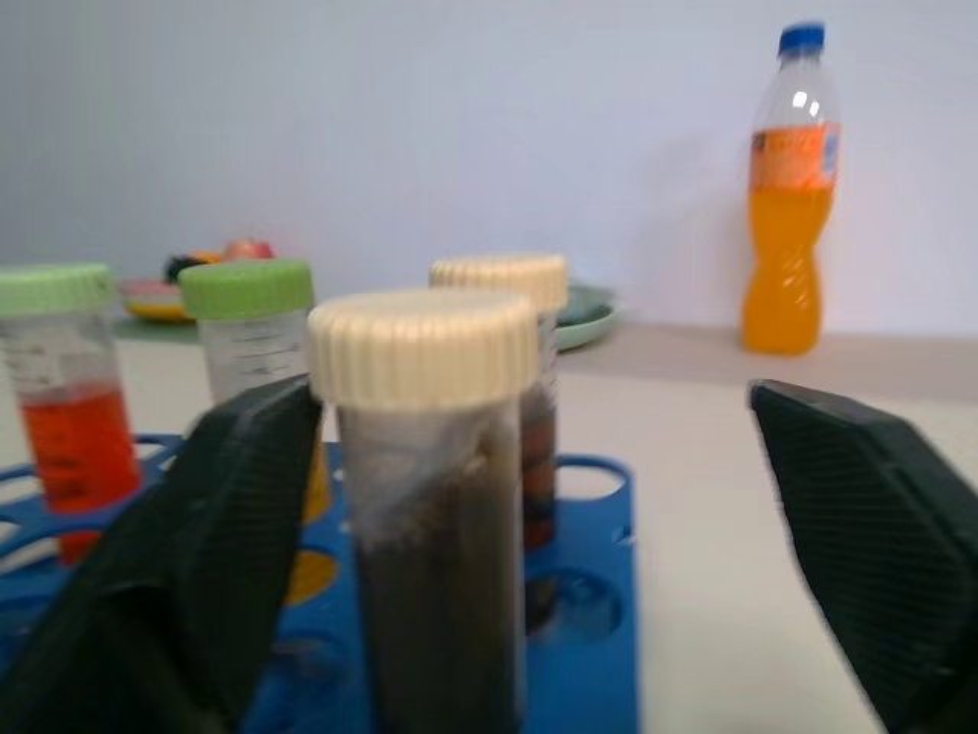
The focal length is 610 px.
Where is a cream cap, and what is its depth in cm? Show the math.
Location: (436, 347)
Opposite edges: (311, 356), (536, 344)
Apparent size = sqrt((536 - 311)**2 + (356 - 344)**2) = 225 px
Real size ~ 2.8 cm
Distance = focal length * real size / apparent size = 610 * 2.8 / 225 = 7.6 cm
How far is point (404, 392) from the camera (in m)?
0.073
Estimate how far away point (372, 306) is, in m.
0.080
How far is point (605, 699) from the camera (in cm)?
11.1
